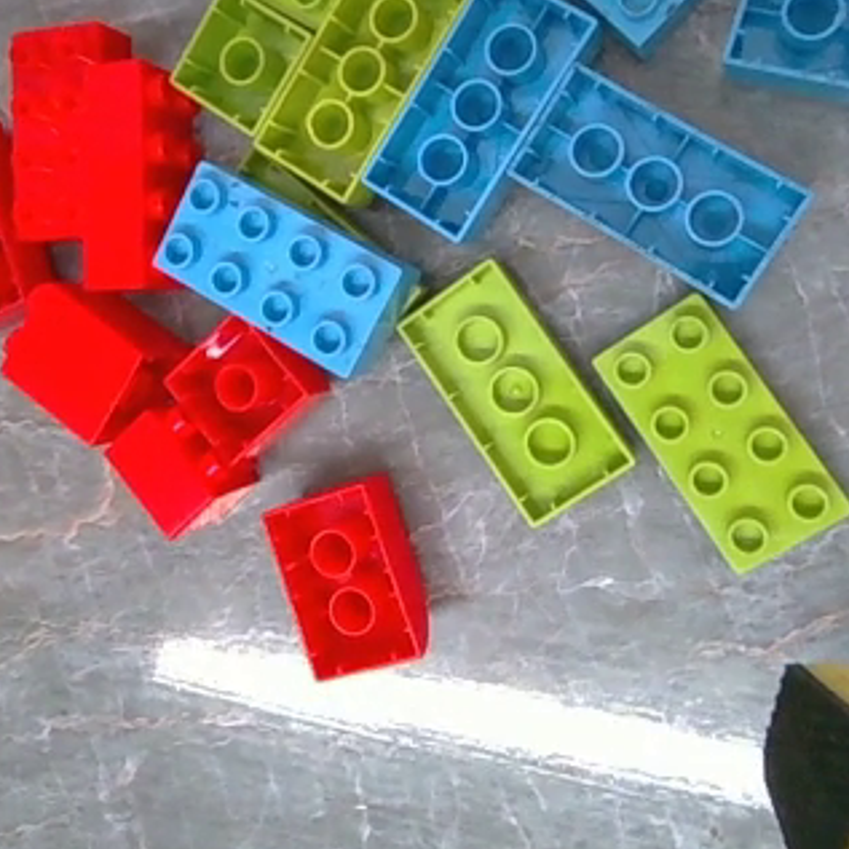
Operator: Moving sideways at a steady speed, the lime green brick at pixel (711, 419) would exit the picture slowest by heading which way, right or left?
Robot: left
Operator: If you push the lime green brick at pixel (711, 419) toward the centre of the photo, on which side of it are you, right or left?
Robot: right
